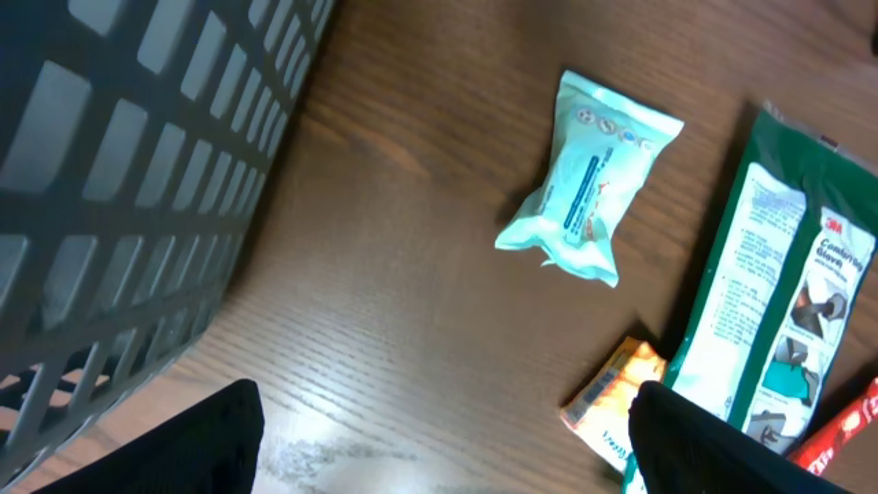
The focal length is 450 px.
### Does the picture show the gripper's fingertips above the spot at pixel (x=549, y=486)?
yes

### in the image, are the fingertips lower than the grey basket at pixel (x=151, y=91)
yes

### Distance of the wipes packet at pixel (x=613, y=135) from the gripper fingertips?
24.2 cm

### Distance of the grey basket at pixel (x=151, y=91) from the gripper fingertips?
10.9 cm

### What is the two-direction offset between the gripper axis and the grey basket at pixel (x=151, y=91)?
left 7.6 cm / up 5.8 cm

